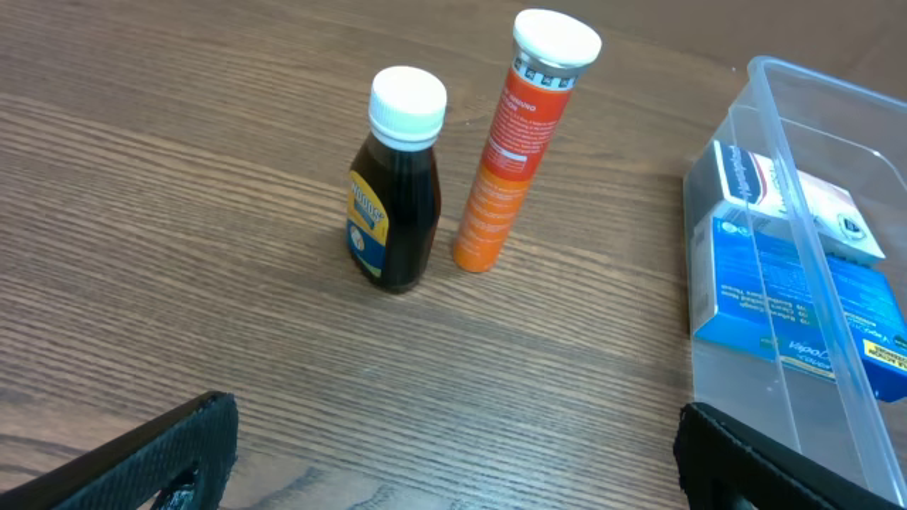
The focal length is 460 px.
does the blue box at pixel (x=731, y=325) fall within 43 cm of gripper tips
(a) No
(b) Yes
(b) Yes
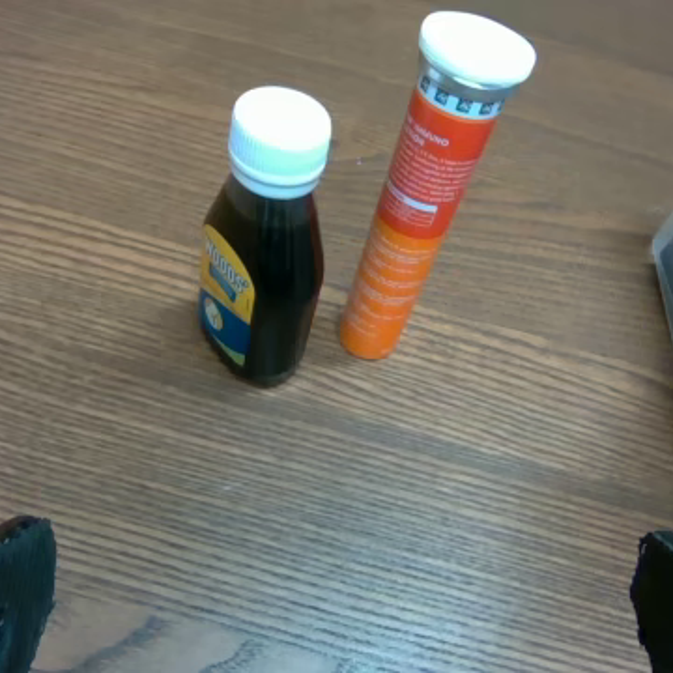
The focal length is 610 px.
does the white cap at pixel (x=279, y=137) fall within 23 cm of gripper tips
(a) No
(b) Yes
(b) Yes
